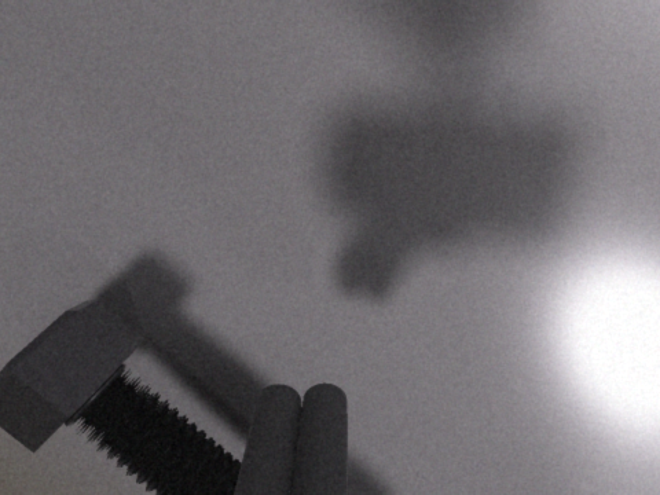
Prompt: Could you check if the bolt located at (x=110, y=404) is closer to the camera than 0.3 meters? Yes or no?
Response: yes

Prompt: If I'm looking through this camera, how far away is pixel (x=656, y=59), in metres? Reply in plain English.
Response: Around 0.094 meters.

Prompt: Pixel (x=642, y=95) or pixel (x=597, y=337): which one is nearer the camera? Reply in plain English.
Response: That would be pixel (x=642, y=95).

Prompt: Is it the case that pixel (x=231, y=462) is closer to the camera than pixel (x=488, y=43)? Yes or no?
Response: no

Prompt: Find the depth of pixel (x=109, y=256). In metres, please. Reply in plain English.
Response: 0.141 meters or so.

